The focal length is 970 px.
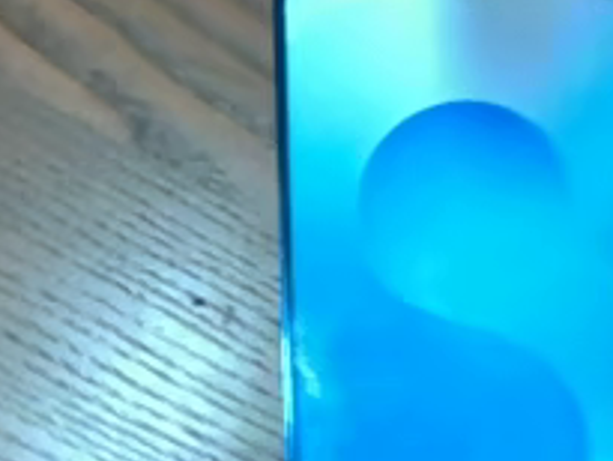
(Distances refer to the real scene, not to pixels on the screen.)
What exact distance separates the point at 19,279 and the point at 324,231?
6.8cm

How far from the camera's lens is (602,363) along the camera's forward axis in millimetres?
199

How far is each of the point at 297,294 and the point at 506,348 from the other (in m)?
0.045

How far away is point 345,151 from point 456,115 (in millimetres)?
23

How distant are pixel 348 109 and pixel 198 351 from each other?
0.064 meters

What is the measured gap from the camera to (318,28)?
0.637ft

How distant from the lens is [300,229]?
0.203 metres

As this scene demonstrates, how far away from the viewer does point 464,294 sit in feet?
0.658

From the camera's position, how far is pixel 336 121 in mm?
197

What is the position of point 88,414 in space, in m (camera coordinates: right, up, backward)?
(-0.047, -0.041, -0.227)

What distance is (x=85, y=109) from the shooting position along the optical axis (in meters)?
0.213

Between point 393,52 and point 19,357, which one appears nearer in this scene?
point 393,52

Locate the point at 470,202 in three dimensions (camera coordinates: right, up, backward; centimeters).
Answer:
(3.4, 0.6, -19.6)

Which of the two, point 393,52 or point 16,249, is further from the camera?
point 16,249

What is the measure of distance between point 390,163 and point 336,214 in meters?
0.015

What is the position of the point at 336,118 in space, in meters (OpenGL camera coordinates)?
(0.007, 0.022, -0.197)

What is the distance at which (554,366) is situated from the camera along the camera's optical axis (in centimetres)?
20.1

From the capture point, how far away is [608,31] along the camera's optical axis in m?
0.185

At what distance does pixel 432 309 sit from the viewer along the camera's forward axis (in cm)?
20.2

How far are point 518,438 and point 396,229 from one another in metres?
0.053
